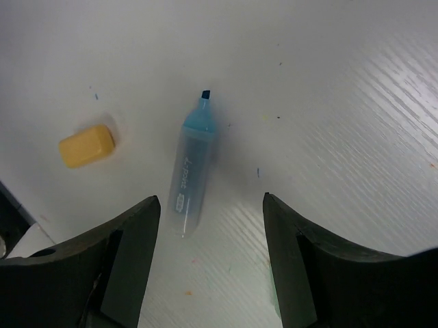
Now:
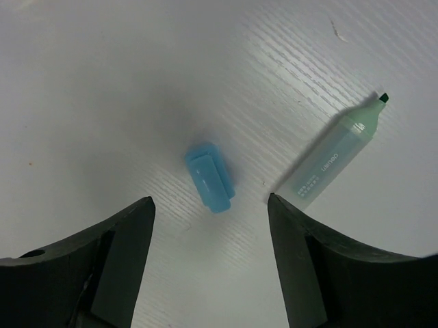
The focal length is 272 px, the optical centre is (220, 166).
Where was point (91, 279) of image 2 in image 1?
on the gripper
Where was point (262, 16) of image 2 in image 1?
out of view
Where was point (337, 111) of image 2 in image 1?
out of view
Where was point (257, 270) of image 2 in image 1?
out of view
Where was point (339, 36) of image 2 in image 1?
out of view
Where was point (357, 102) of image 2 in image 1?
out of view
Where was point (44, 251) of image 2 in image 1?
on the gripper
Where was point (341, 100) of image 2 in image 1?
out of view
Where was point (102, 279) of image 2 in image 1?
on the gripper
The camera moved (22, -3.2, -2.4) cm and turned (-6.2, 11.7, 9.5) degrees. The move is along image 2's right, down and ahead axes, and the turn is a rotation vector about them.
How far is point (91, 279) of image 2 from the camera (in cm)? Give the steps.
In image 1: it moves with the camera, so can't triangulate
Estimated depth ≈ 7.7 cm
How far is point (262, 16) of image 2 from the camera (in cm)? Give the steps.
In image 1: out of view, so can't triangulate
Estimated depth ≈ 16.3 cm
